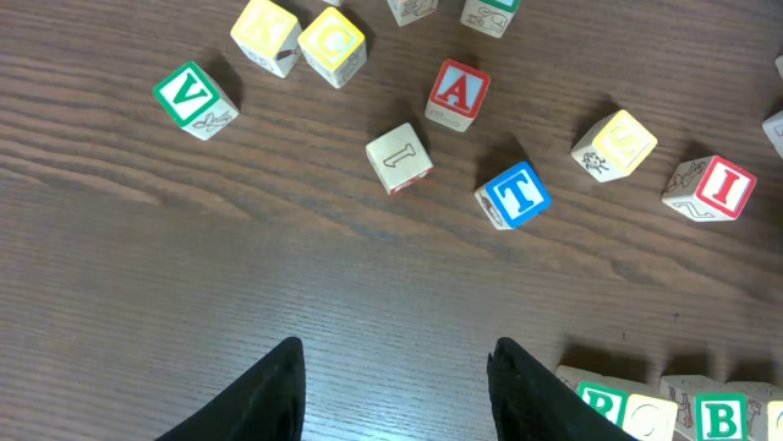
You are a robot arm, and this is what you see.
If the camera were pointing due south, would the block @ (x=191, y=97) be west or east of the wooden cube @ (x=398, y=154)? East
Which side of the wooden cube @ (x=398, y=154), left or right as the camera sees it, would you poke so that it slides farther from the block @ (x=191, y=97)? Left
